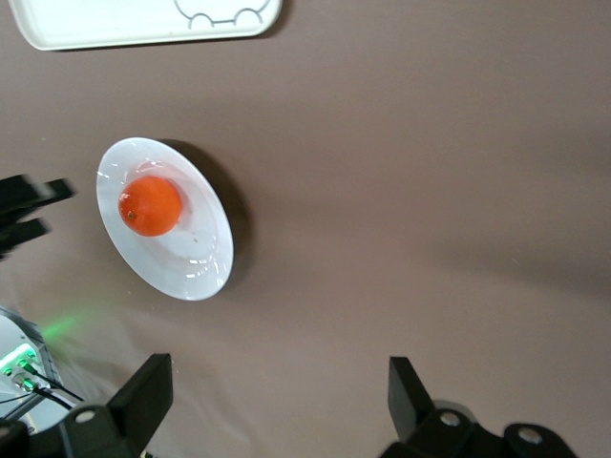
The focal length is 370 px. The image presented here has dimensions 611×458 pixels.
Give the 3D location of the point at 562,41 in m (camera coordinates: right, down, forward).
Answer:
(0.183, -0.136, 0.263)

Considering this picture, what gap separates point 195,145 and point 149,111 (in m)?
0.074

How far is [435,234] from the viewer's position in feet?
1.186

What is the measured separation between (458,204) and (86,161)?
1.688ft

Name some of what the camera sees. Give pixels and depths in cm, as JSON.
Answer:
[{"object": "orange", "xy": [150, 205], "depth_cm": 44.0}, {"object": "plate", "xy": [200, 263], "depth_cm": 51.3}]

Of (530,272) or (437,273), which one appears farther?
(437,273)

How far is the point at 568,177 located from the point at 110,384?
923mm

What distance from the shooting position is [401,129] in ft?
1.099

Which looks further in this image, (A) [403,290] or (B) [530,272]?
(A) [403,290]

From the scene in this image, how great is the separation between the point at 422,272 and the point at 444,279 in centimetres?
2.2

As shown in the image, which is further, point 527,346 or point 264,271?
point 264,271

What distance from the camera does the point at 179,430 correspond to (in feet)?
2.527

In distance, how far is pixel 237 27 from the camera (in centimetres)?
35.6

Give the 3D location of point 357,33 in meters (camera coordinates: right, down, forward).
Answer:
(0.043, -0.170, 0.318)

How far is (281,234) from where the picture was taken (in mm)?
444

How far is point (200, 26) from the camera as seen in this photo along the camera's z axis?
372 mm

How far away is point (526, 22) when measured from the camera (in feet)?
0.877

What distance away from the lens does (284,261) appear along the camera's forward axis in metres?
0.459
